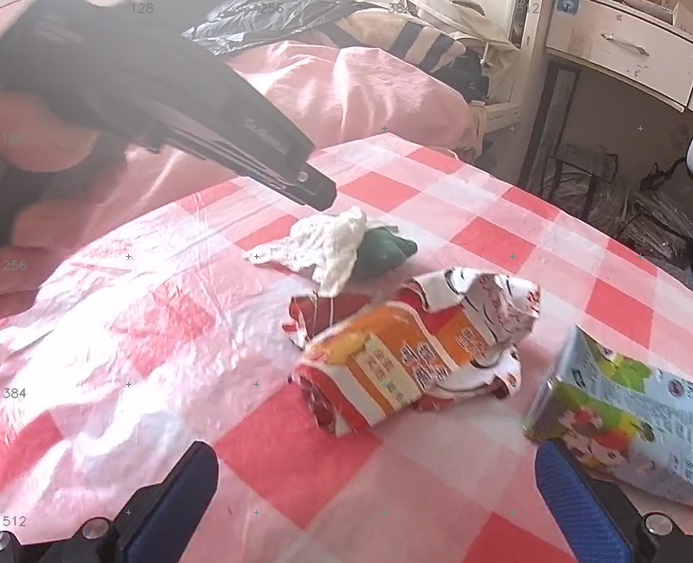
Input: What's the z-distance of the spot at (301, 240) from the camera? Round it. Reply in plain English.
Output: Close to 10 inches.
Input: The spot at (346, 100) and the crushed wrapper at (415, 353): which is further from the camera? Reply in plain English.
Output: The spot at (346, 100) is the more distant one.
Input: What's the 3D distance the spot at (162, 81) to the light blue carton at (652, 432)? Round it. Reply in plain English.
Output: Roughly 9 inches in a straight line.
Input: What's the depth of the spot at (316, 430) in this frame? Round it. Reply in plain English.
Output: 7 inches, roughly.
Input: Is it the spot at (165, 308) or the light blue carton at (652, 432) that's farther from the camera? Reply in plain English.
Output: That's the spot at (165, 308).
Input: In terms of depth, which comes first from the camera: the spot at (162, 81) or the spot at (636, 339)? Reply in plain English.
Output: Pretty sure it's the spot at (162, 81).
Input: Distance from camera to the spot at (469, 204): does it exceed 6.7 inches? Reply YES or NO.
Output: YES
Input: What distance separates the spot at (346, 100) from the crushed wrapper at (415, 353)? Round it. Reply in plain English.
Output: Best guess: 16 inches.
